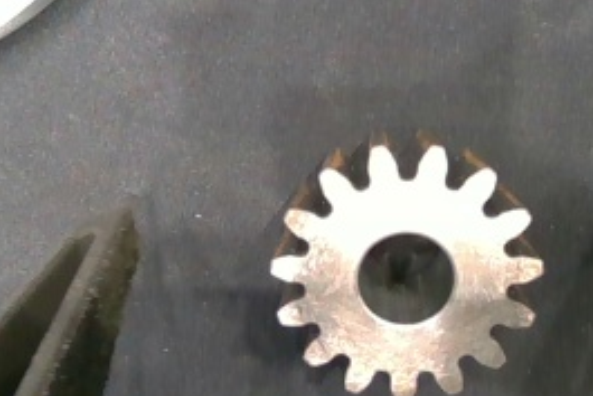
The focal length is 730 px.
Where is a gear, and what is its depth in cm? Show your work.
Pixel: (397, 222)
Opposite edges: (301, 194), (489, 330)
Size in pixels = sqrt((489 - 301)^2 + (330 - 194)^2) = 232 px
Physical size ≈ 3.8 cm
Depth = focal length * physical size / size in pixels = 730 * 3.8 / 232 = 12.0 cm
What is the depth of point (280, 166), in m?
0.134
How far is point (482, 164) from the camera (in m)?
0.117
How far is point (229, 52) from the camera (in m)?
0.129
